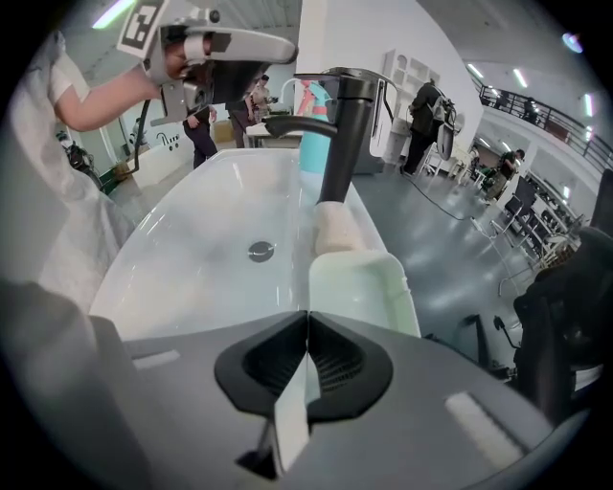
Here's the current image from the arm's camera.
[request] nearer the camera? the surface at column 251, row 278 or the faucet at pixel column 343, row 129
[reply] faucet at pixel column 343, row 129
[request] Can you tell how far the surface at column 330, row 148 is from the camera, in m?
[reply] 0.162
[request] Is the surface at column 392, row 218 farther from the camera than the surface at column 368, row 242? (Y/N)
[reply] Y.
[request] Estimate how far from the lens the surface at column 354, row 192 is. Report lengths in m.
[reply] 0.256
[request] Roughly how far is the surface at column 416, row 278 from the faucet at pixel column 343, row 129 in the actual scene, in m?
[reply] 0.901
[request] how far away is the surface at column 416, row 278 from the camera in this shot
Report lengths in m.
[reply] 0.727
